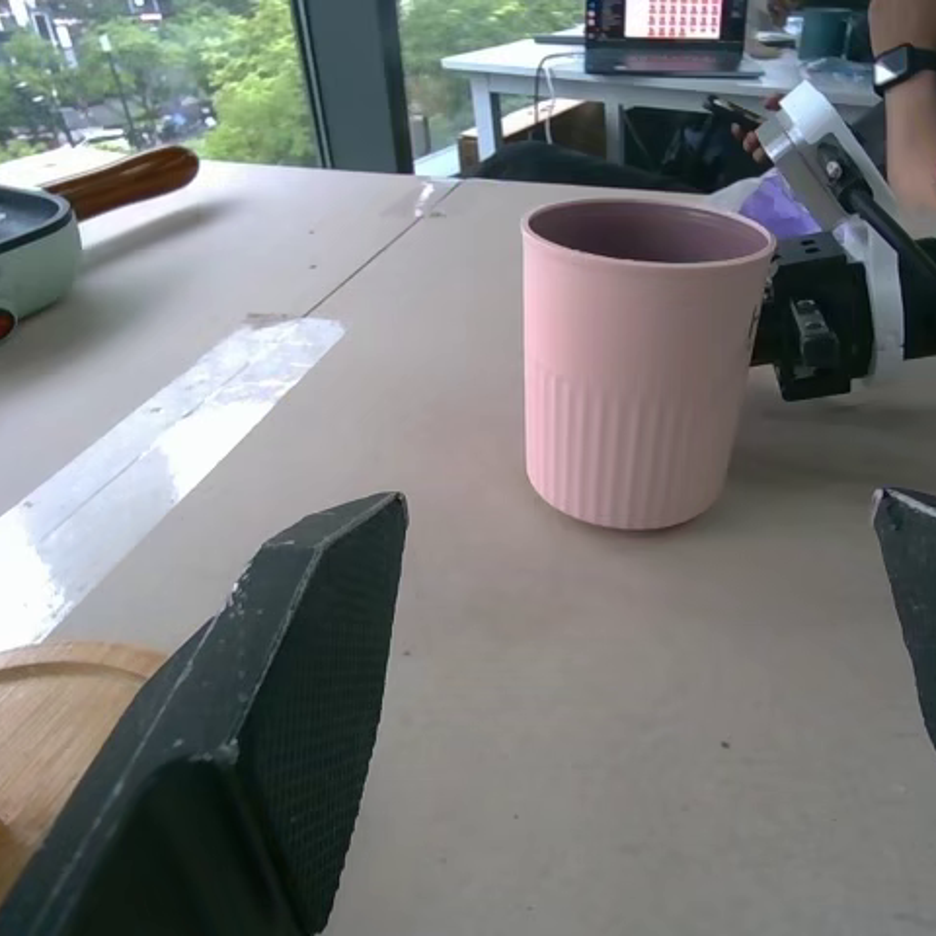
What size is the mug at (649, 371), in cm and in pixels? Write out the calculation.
True size ≈ 11.6 cm
Edges: (649, 201), (649, 529)
Size in pixels = 529 − 201 = 328 px
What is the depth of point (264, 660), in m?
0.063
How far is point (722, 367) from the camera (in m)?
0.242
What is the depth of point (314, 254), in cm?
50.6
